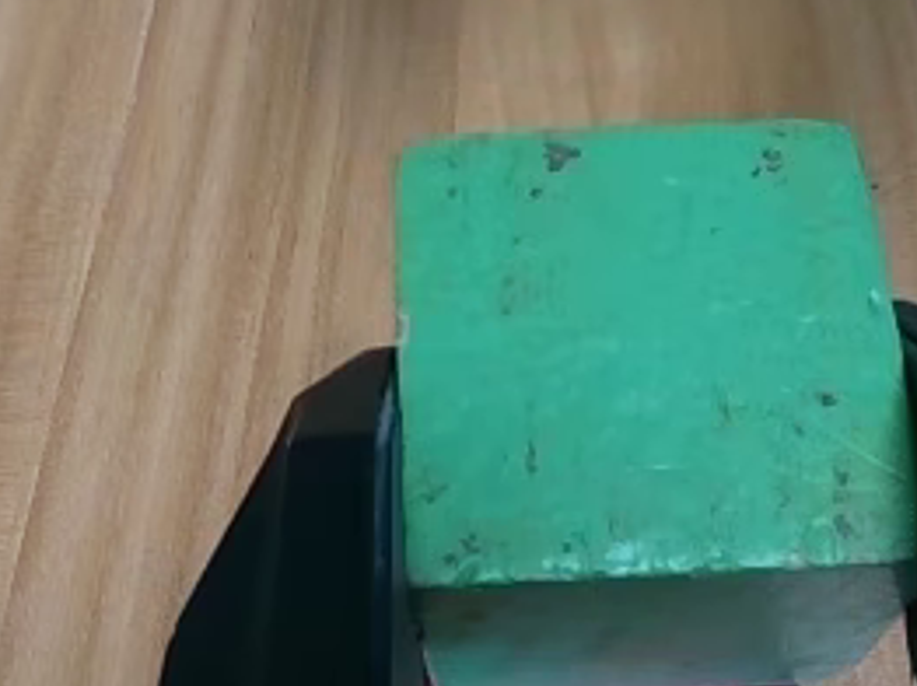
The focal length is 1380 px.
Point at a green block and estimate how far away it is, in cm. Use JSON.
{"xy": [649, 351], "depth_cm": 11.6}
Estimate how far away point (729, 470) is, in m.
0.111
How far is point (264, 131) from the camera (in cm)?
23.0
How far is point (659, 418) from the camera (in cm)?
11.3
